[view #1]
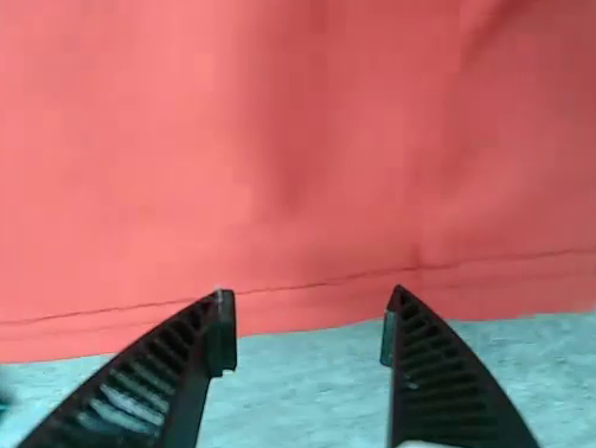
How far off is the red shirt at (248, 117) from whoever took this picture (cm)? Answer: 13.6 cm.
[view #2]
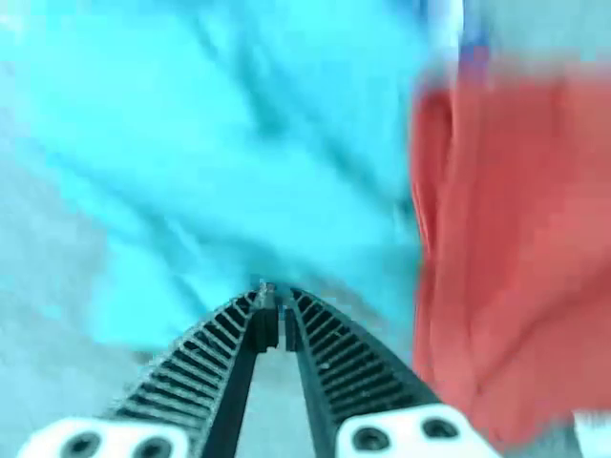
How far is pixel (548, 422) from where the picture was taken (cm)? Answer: 17.9 cm.
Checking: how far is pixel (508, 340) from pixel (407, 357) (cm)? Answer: 4.5 cm.
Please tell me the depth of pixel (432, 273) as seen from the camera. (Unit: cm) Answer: 18.7 cm.
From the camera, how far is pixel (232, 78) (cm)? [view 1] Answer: 13.1 cm.
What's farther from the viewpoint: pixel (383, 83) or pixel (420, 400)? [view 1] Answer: Pixel (383, 83).
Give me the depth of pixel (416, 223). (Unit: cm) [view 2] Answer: 19.5 cm.
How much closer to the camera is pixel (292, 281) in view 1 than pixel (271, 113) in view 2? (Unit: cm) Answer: 4.5 cm.
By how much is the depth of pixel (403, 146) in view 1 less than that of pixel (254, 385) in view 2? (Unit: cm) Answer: 7.7 cm.
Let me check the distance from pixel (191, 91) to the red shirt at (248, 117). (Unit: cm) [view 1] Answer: 1.6 cm.
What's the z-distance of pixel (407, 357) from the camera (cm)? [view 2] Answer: 20.3 cm.
